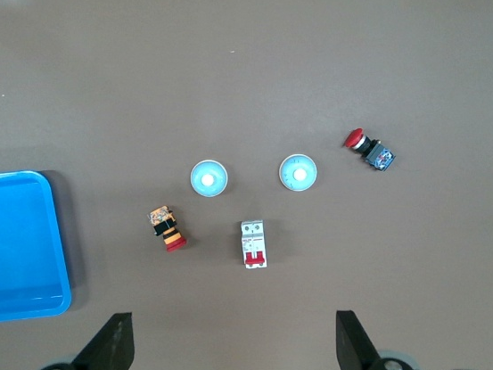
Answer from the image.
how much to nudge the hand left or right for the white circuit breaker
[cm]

Measured left/right from the fingertips, the white circuit breaker sits 0.6 centimeters right.

